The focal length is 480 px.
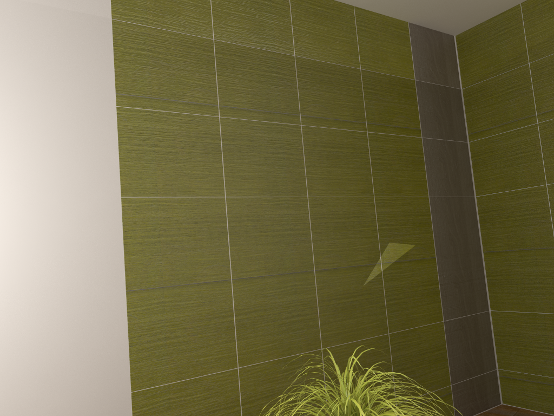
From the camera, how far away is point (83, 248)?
2.01m

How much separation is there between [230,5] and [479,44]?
78.3 inches

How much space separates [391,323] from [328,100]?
141 cm

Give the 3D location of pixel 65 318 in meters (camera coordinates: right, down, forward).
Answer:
(-0.85, 0.45, 1.94)

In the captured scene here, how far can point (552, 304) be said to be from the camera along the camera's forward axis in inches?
123

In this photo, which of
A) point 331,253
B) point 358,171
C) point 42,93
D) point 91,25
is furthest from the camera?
point 358,171

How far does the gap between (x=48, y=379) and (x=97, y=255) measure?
512 millimetres

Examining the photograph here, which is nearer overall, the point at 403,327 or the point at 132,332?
the point at 132,332

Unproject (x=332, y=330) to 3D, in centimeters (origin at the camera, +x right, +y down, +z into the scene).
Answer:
(31, 68, 268)

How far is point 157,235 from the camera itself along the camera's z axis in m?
2.20

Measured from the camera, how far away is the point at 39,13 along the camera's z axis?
204 cm

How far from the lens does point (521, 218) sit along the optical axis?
130 inches

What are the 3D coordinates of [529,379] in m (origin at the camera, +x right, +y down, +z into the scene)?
(1.72, 1.17, 3.26)

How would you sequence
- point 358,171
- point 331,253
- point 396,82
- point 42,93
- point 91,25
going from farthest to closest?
point 396,82 > point 358,171 > point 331,253 > point 91,25 > point 42,93

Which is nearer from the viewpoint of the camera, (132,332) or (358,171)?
(132,332)

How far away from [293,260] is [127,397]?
105cm

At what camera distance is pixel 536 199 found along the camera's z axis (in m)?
3.21

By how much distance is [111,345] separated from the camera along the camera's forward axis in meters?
2.02

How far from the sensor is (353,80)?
3.03m

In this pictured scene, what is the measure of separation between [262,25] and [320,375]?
6.41ft

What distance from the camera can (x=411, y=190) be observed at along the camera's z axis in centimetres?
319

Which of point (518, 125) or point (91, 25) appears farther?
point (518, 125)

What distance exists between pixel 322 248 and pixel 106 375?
129 cm
